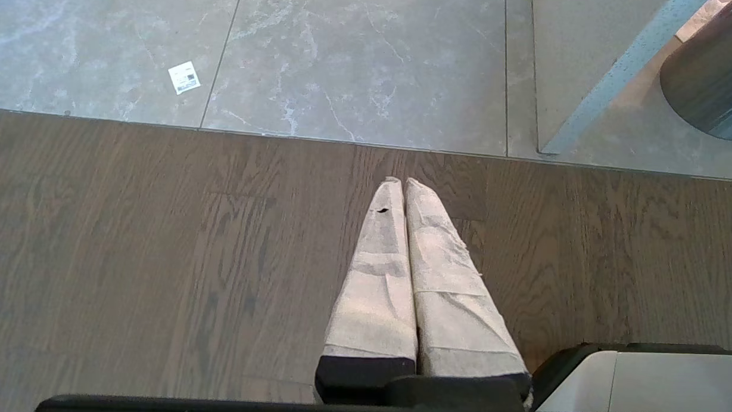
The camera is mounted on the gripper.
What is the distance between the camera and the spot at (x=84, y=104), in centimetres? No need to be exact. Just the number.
82
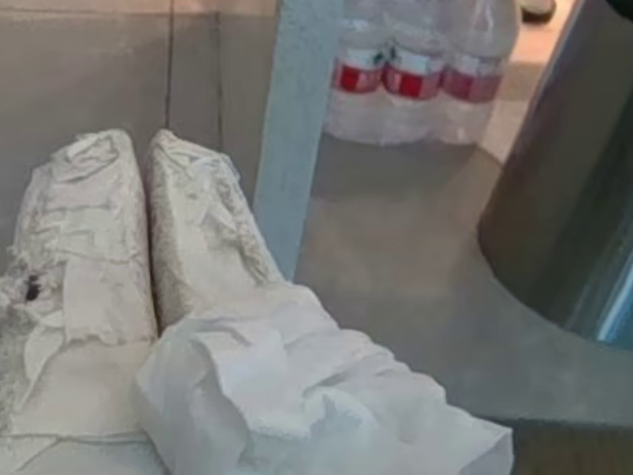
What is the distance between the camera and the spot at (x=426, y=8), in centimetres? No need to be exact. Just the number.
112
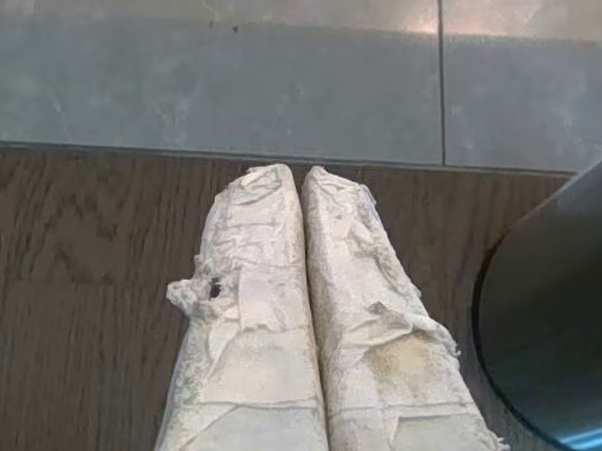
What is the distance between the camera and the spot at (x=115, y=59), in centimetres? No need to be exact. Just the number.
78
